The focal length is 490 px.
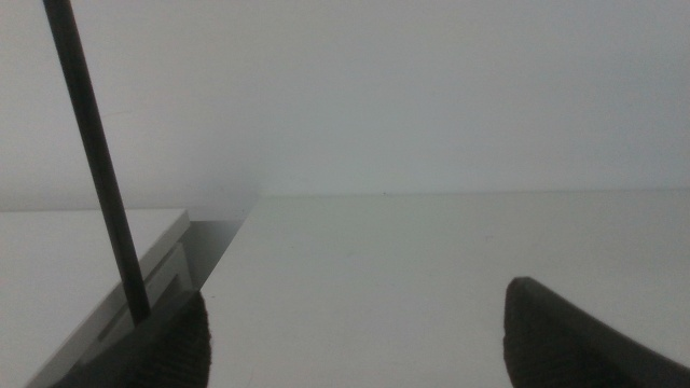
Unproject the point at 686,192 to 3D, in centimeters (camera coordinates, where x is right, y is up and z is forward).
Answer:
(44.1, 0.2, 63.3)

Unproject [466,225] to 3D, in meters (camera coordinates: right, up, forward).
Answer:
(0.146, -0.038, 0.585)

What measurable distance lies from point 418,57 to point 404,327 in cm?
33.2

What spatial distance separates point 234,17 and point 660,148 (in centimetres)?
55.4

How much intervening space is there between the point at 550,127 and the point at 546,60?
3.35 inches

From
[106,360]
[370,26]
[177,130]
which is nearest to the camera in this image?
[106,360]

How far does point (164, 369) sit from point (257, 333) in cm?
33.9

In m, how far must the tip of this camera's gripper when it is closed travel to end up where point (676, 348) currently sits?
0.361

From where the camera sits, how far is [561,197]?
0.647m

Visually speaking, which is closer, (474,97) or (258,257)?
(258,257)

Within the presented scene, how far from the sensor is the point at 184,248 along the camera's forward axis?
0.726 m

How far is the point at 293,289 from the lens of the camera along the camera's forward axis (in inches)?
18.85

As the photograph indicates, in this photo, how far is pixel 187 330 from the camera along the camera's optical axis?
0.104 m

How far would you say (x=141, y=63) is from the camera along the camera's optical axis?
62.1 cm

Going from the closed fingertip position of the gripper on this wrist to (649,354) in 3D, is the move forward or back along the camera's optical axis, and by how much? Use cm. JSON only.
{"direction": "back", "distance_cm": 3.7}

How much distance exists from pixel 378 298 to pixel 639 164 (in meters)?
0.410

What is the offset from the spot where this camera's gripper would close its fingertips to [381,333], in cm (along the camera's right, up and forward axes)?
(2.7, -8.5, 28.9)

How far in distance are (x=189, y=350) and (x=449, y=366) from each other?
302 millimetres

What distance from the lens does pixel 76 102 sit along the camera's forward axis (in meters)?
0.382

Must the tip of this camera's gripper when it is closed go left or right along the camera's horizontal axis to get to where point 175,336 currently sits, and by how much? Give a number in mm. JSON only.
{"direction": "left", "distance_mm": 38}

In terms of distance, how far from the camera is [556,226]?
0.570 m

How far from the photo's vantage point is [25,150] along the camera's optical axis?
2.225 feet

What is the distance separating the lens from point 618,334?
8.8cm

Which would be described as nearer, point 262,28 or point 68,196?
point 262,28

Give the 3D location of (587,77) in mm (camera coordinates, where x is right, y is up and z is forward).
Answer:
(291, 141, 590)

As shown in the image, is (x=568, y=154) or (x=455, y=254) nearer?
(x=455, y=254)

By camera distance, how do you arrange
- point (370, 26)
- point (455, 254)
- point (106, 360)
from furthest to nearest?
point (370, 26) > point (455, 254) > point (106, 360)
